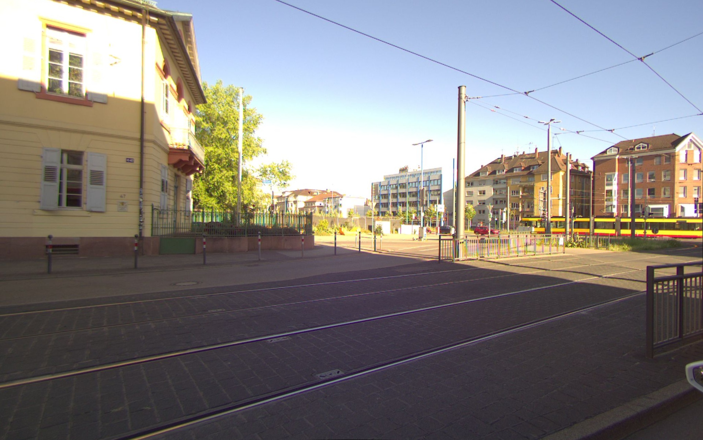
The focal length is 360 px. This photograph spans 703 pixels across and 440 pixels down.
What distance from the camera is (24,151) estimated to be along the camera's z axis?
12.0m

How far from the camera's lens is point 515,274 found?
9558 millimetres

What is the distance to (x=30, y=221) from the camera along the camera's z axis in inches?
477

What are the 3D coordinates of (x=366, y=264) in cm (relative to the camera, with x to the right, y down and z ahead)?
(40, 134, 1201)

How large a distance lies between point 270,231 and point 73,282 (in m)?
9.93

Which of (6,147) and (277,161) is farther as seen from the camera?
(277,161)

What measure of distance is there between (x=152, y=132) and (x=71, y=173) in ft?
16.4

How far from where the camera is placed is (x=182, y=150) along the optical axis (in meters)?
16.4

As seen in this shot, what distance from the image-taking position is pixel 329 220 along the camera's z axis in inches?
2100

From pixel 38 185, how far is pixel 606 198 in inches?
3732

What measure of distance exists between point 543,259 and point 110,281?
1426cm

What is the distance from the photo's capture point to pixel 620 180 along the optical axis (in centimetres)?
7844

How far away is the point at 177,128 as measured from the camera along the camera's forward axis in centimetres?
1650

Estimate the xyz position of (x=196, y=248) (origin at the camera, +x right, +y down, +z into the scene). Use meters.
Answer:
(-6.51, 1.04, 14.91)

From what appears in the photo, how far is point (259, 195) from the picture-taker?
60238mm

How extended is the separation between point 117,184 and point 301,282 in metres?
9.61

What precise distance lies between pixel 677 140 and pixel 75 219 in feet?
313

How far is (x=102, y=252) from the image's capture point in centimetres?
1318

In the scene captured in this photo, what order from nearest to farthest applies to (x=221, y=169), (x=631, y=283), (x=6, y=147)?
(x=631, y=283)
(x=6, y=147)
(x=221, y=169)

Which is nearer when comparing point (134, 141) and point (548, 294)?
point (548, 294)

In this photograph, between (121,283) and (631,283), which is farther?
(631,283)

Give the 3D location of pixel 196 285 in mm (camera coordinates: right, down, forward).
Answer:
(-3397, 1286, 7761)

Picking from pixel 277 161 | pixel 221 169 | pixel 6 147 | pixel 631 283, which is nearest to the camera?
pixel 631 283
